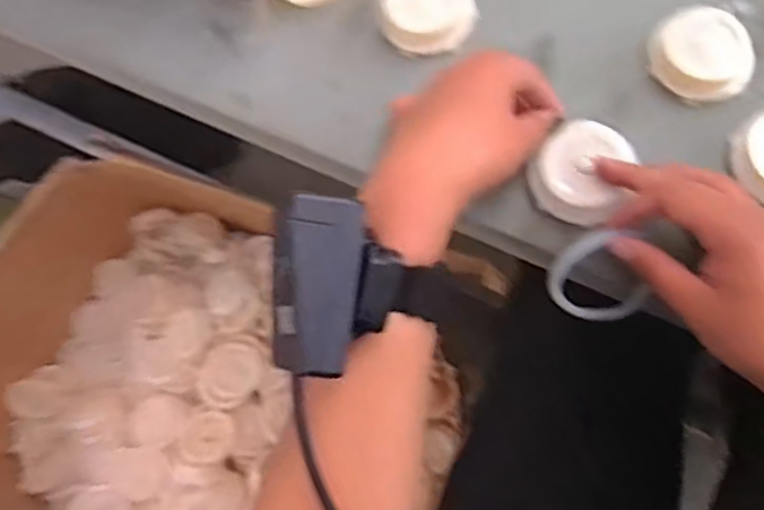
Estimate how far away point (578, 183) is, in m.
0.38
